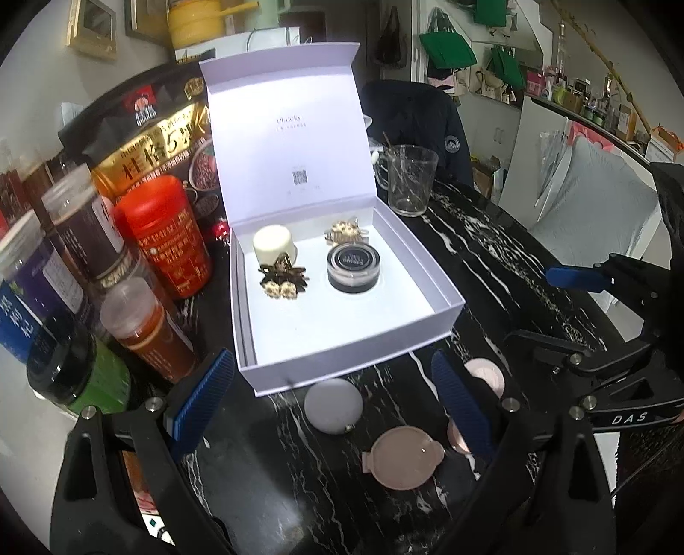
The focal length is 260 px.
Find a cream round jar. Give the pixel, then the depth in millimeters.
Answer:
(274,244), 322 millimeters

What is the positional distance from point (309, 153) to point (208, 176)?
0.513ft

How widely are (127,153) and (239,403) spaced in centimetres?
34.6

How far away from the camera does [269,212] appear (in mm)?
354

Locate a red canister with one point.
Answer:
[168,235]

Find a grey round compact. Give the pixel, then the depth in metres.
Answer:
[333, 405], 0.197 metres

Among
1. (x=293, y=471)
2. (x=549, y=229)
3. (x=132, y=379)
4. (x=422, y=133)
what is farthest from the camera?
(x=549, y=229)

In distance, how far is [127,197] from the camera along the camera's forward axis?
239mm

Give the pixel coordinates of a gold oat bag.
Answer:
(158, 149)

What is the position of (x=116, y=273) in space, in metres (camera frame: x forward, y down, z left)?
(0.196, -0.001, 0.218)

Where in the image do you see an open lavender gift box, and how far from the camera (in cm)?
(431, 328), 25.2 cm

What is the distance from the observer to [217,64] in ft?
0.788

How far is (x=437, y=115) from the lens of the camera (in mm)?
612

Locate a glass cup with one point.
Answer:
(411, 180)

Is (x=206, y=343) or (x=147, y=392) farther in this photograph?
(x=206, y=343)

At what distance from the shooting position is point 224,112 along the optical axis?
0.977 ft

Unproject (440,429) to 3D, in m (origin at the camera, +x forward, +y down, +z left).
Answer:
(0.203, 0.149, -0.102)

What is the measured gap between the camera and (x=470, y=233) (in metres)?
0.410

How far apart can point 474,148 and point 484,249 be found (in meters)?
2.421

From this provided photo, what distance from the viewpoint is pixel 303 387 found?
0.801ft

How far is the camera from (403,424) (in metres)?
0.211

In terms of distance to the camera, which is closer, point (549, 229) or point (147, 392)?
point (147, 392)

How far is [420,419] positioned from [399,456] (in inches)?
1.93
